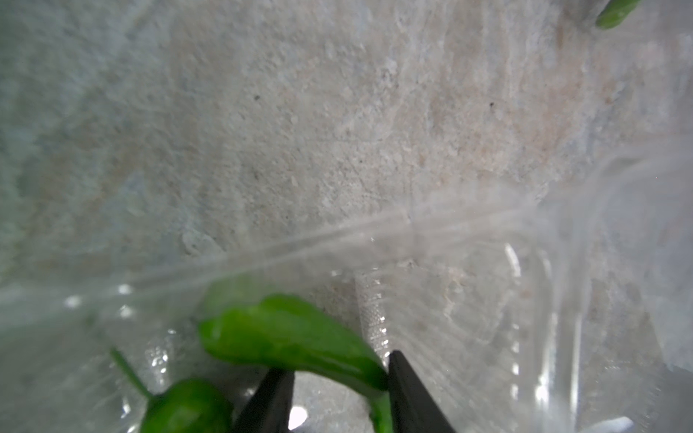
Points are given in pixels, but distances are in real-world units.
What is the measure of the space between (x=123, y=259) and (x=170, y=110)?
0.044 metres

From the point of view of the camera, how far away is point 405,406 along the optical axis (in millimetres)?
69

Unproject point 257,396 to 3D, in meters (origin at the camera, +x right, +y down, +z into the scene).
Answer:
(-0.025, 0.048, 0.069)

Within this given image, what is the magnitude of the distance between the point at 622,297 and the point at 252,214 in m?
0.233

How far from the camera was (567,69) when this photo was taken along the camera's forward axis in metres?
0.124

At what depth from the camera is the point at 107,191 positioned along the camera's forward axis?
0.071 metres

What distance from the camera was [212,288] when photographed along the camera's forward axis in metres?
0.084

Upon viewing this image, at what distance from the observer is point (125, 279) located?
0.246ft

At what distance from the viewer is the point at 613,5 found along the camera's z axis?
0.116 meters

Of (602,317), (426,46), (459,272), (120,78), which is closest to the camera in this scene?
(120,78)

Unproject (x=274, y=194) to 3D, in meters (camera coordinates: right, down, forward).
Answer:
(-0.025, -0.007, 0.086)

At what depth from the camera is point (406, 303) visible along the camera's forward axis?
0.111 m

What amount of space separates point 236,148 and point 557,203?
0.517 feet

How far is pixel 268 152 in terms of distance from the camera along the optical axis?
0.275 ft

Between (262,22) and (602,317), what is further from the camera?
(602,317)

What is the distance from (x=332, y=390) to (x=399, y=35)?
0.135 m

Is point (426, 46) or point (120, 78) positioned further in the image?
point (426, 46)
